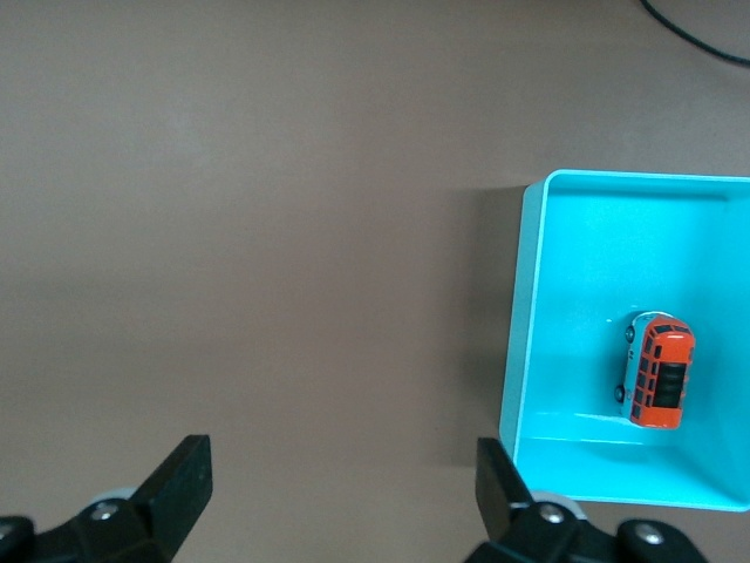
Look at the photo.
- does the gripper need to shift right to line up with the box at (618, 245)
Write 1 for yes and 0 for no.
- 1
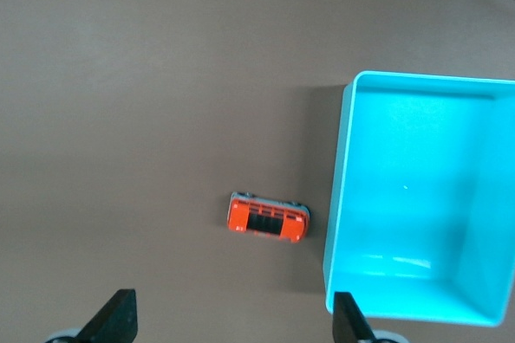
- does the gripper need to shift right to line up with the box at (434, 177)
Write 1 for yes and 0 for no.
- 1
